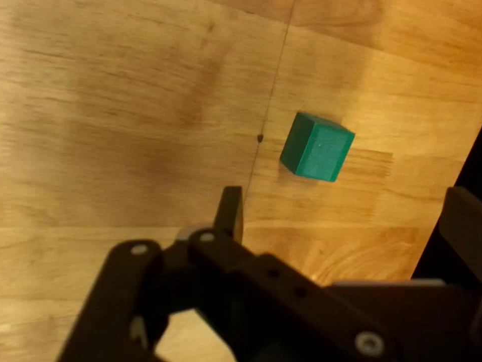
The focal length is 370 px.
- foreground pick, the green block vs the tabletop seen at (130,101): tabletop
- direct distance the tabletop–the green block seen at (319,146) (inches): 5.7
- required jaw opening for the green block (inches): 2.1
